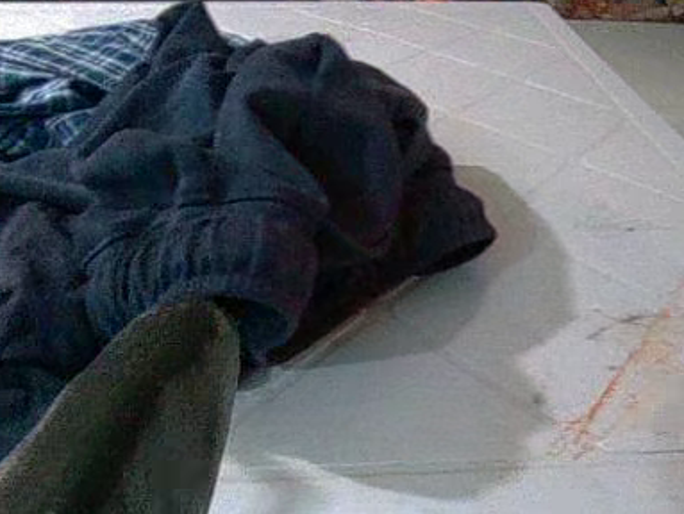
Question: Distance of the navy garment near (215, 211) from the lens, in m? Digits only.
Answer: 0.250

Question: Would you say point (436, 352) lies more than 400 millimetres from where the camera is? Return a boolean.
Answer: False

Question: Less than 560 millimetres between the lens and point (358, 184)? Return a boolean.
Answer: True

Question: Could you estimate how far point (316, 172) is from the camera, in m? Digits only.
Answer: 0.290

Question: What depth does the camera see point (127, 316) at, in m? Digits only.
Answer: 0.255

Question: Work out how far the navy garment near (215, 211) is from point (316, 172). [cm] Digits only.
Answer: 5.4

